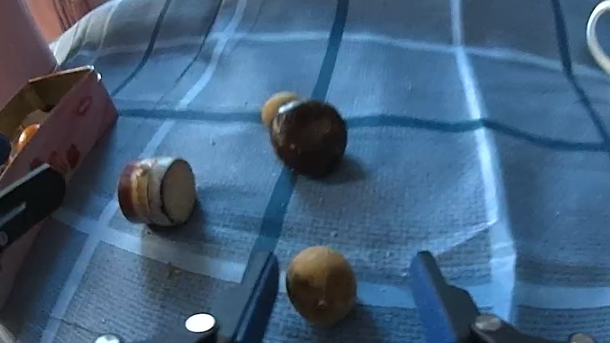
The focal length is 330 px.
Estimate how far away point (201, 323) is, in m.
0.071
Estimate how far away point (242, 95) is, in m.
0.228
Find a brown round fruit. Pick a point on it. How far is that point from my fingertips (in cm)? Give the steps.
Where the fingertips would meet: at (344, 266), depth ≈ 12.9 cm
Brown round fruit: at (320, 279), depth ≈ 11.1 cm
Ahead = object depth - fingertip depth = 11.1 - 12.9 = -1.8 cm
Right of the fingertips ≈ -0.8 cm
Down from the fingertips ≈ 0.0 cm
Total distance = sqrt(ahead^2 + right^2 + down^2) = sqrt((-1.8)^2 + (-0.8)^2 + 0.0^2) = 2.0 cm
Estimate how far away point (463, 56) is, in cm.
24.4
